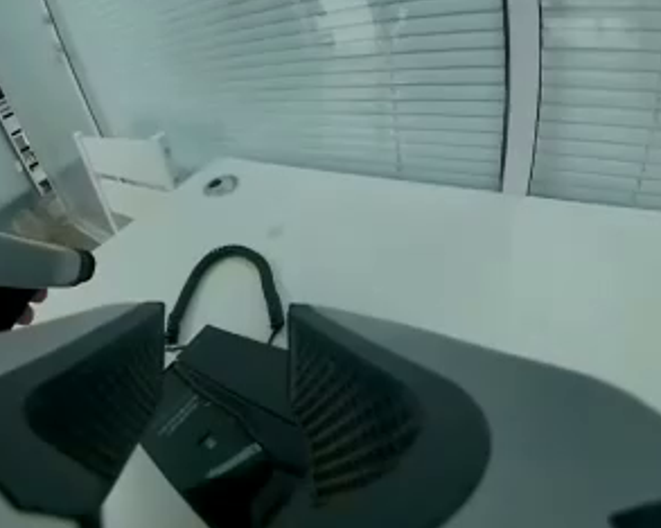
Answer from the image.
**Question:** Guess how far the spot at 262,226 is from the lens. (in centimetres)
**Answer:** approximately 48.2 centimetres

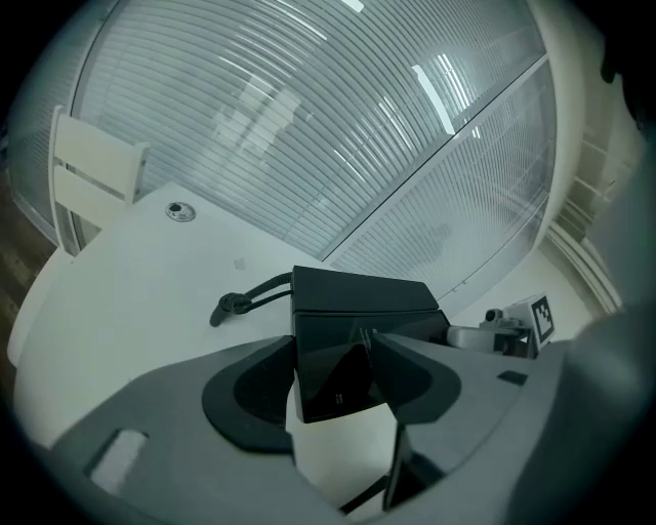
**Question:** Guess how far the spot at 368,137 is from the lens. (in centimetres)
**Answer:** approximately 34.2 centimetres

